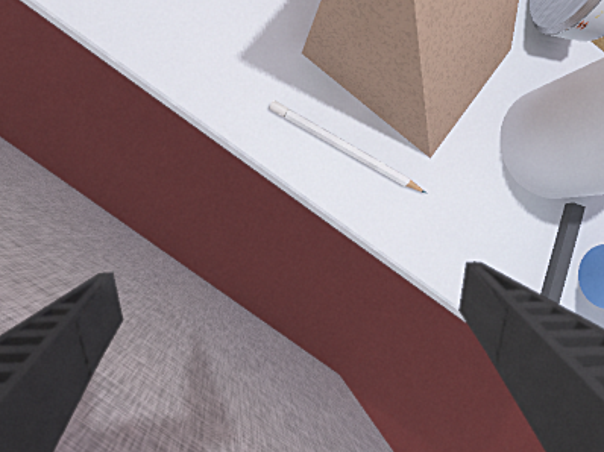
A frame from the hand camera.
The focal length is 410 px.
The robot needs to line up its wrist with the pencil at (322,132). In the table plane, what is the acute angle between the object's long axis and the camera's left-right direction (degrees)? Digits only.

29

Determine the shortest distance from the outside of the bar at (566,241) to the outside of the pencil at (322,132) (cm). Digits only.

10.9

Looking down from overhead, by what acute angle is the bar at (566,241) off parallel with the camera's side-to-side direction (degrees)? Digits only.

71

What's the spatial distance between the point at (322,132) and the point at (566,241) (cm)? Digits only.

20.0

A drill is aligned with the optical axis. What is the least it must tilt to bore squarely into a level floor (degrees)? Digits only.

9

